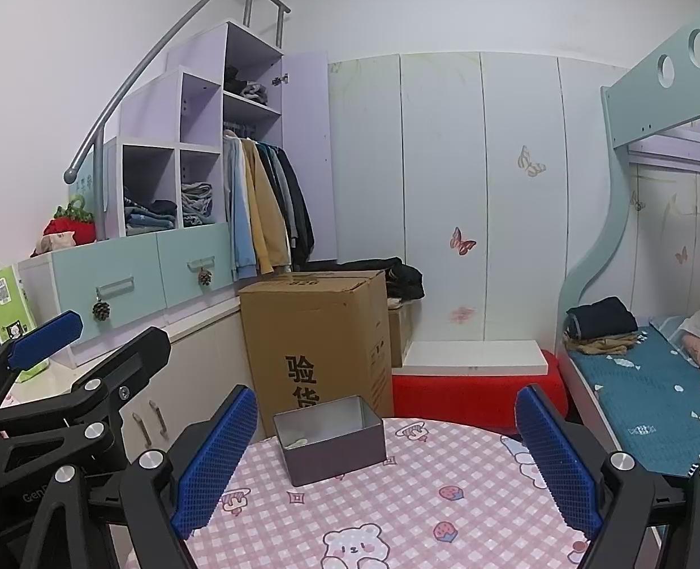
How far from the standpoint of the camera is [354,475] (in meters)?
0.438

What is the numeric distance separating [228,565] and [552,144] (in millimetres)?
1830

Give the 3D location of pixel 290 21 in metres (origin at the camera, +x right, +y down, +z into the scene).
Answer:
(-0.402, -1.552, 1.627)

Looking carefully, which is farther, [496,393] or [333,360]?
[496,393]

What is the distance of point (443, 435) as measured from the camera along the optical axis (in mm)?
505

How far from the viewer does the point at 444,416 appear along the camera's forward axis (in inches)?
55.89

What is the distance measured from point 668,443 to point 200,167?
1.894m

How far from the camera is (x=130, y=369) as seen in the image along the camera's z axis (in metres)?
0.117

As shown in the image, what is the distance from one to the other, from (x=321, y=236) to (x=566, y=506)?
1.721m

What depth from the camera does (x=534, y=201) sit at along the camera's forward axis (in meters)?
1.456

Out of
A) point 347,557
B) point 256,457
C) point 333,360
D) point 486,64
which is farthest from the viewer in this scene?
point 486,64

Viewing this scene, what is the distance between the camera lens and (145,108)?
106.0 centimetres

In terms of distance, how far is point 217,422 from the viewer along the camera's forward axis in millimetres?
91

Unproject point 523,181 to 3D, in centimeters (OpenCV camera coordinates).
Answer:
(80.8, -49.3, 145.3)

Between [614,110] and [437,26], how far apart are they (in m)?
0.977

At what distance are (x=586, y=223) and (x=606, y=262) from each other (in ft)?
0.716

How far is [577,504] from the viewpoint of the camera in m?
0.059

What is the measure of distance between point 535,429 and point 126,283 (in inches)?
41.15

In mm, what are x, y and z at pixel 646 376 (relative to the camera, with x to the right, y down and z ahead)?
(1123, 354, 947)

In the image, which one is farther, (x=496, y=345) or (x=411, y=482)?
(x=496, y=345)

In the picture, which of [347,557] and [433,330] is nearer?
[347,557]

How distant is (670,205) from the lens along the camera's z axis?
1182mm

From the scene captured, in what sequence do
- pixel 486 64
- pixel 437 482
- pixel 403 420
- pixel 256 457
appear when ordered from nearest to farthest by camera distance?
pixel 437 482 < pixel 256 457 < pixel 403 420 < pixel 486 64
